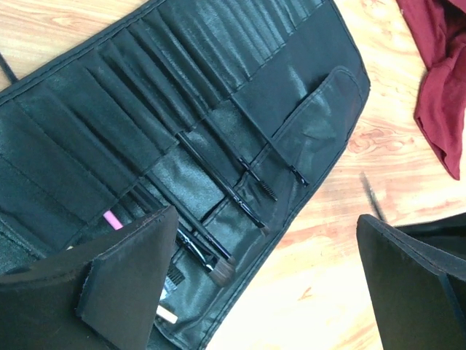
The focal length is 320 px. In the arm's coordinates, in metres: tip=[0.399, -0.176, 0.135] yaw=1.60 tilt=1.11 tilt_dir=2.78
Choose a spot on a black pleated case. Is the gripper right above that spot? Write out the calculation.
Black pleated case: pixel (243, 65)
Where the gripper would land: (173, 212)
Offset right in the picture ≈ 0.053 m
Offset up in the picture ≈ 0.131 m
Picture right, in the arm's axes = (cos(yaw), sin(yaw)) = (cos(1.60), sin(1.60)) = (-0.029, 1.000)
Picture up, in the arm's axes = (-sin(yaw), cos(yaw)) = (-1.000, -0.029)
Move = offset right × picture right + offset up × picture up = 0.053 × (-0.029, 1.000) + 0.131 × (-1.000, -0.029) = (-0.133, 0.049) m
Target = tip + move = (0.399, -0.176) + (-0.133, 0.049) = (0.266, -0.127) m
Length of the move = √((-0.133)² + 0.049²) = 0.142 m
Lined up (within 0.02 m)? 0.142 ≥ 0.02, so no
